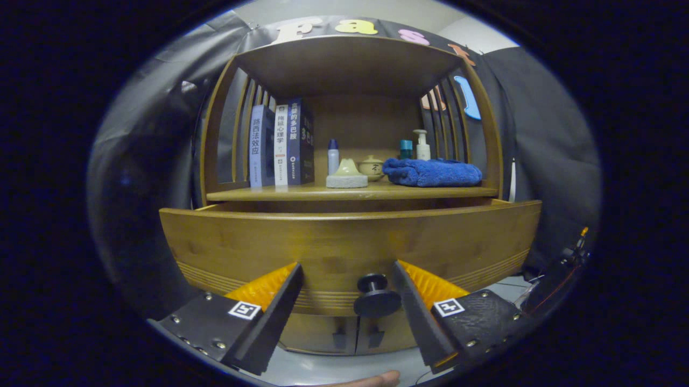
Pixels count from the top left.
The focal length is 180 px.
Measure the folded blue towel @ (433,172) to the small bottle @ (333,156), straight line. Report lengths in m.
About 0.285 m.
How far is the lidded pot @ (372,167) from where the picture was taken in m?
About 0.469 m.
For this image, determine the depth of the spot at pixel (427,320). Report lengths in m.
About 0.060 m.
Quick one: the spot at pixel (309,310) or the folded blue towel @ (433,172), which is farther out from the camera?
The folded blue towel @ (433,172).
Out of the countertop @ (301,194) and the spot at pixel (377,271), which one is the farther away?
The countertop @ (301,194).
